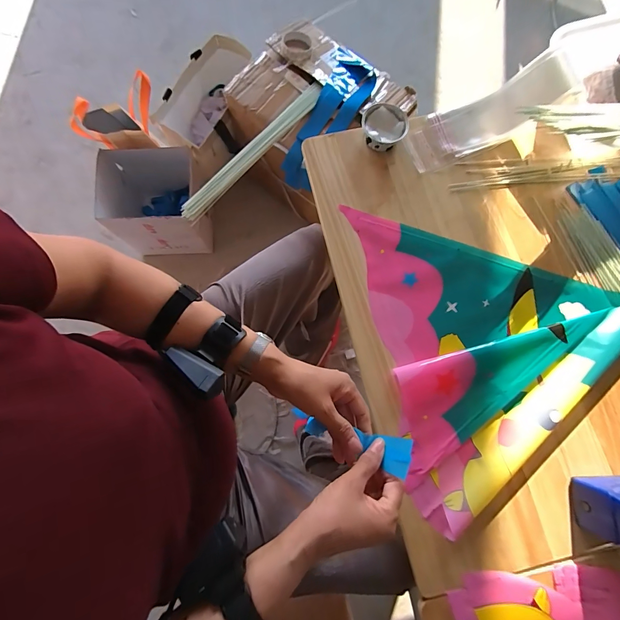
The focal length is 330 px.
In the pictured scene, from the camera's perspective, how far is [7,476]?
166 millimetres

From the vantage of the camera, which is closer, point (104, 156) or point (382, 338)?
point (382, 338)

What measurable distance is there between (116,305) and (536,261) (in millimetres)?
666

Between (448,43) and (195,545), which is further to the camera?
(448,43)

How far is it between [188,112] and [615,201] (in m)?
1.20

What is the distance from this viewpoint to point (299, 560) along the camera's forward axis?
307 millimetres

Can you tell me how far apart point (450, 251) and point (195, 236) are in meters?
0.74

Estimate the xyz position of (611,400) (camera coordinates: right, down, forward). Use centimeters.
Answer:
(49.9, 14.9, 54.8)

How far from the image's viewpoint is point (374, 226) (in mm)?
592

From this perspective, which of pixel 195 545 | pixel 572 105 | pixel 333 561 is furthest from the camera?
pixel 572 105

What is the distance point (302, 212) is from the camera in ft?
3.42

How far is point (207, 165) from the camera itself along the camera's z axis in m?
1.05

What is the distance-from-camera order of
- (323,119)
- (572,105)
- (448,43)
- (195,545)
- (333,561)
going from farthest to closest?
(448,43), (323,119), (572,105), (333,561), (195,545)

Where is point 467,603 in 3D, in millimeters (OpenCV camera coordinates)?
(233, 434, 489)

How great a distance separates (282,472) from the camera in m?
0.58

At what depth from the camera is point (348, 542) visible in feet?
1.07

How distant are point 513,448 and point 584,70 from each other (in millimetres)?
765

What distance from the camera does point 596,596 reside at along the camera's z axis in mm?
487

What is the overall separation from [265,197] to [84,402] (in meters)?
1.00

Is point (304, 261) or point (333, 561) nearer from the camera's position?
point (333, 561)

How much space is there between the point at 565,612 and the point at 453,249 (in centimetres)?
56.8

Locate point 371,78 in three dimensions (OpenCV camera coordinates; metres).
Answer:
(0.164, -0.622, 0.891)

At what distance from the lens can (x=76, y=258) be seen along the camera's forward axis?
33.5 cm
